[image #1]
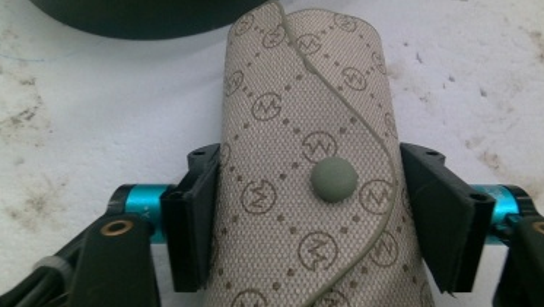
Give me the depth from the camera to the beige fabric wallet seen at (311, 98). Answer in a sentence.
I'd say 88 millimetres.
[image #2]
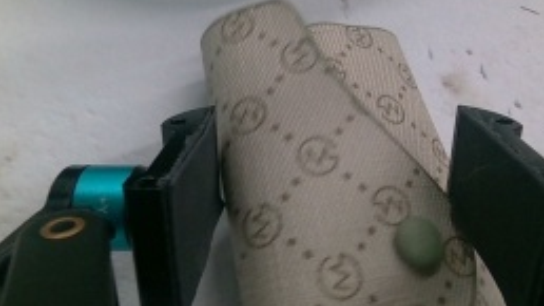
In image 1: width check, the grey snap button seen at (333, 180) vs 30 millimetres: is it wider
No
